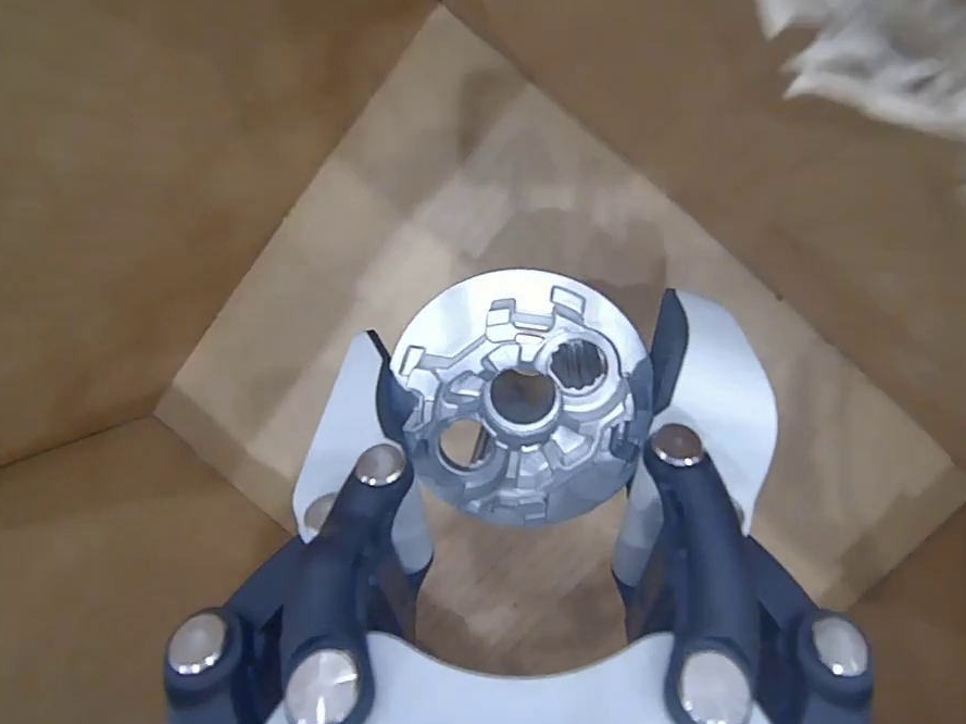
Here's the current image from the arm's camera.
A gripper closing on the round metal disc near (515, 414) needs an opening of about 48 mm.
